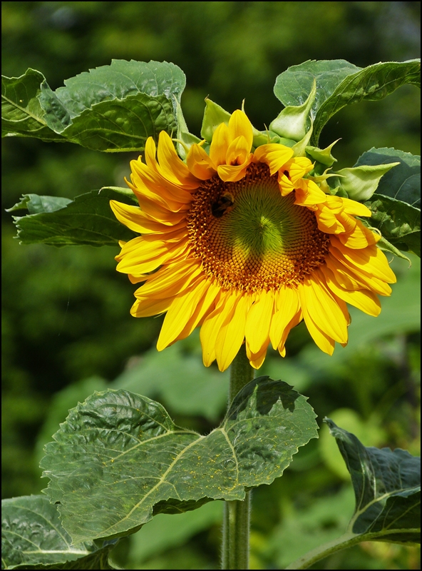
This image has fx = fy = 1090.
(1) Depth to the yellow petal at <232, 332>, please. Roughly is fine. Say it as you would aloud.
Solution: seventy-six centimetres
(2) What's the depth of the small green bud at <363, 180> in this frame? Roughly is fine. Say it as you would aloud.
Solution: seventy-two centimetres
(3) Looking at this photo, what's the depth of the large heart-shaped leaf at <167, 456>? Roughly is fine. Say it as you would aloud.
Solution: seventy-two centimetres
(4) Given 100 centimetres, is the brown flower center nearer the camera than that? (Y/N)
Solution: Y
